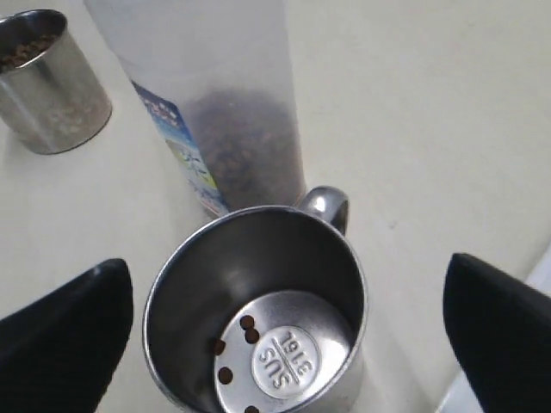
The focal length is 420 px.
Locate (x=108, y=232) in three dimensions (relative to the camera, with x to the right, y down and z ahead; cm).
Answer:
(-11.1, 2.9, 28.4)

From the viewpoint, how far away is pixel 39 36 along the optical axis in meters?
0.335

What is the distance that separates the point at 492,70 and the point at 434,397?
0.241 m

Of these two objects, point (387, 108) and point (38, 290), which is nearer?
point (38, 290)

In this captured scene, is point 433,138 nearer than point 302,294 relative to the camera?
No

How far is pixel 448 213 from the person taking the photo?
254 millimetres

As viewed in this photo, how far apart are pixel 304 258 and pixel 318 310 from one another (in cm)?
3.6

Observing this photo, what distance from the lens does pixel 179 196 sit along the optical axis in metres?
0.294

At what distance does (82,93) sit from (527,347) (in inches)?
12.86

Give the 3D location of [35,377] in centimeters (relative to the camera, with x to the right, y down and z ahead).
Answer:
(-4.3, 3.3, 7.6)

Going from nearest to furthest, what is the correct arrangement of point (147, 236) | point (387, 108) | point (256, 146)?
point (256, 146) < point (147, 236) < point (387, 108)

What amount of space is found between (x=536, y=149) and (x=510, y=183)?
0.114 feet

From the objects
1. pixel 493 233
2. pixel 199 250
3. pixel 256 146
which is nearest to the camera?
pixel 199 250

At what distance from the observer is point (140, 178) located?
1.018 feet

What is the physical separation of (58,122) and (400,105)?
10.09 inches

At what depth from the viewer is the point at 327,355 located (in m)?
0.206

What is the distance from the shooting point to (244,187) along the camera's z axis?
0.733 ft

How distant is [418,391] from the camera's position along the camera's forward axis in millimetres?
201

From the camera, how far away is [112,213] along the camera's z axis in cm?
29.4

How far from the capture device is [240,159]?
20.9cm

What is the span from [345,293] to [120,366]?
0.129m

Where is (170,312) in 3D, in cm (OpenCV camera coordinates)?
(-4.2, 5.0, 17.3)

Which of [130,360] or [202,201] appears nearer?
[130,360]
